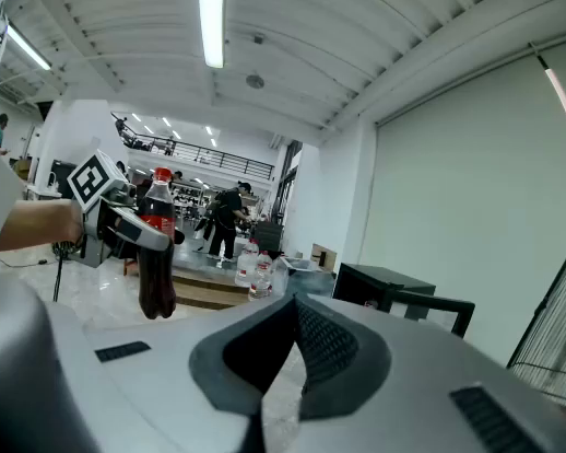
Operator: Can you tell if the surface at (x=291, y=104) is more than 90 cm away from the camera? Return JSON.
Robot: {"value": true}
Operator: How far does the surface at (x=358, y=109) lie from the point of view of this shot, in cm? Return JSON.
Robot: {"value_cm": 150.2}
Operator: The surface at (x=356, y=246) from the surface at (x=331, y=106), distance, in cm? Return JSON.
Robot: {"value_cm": 184.6}
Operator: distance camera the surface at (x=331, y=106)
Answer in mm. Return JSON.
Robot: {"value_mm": 1825}
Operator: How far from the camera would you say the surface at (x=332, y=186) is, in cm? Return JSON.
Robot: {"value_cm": 199.6}
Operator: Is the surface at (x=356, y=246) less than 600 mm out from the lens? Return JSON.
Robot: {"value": false}
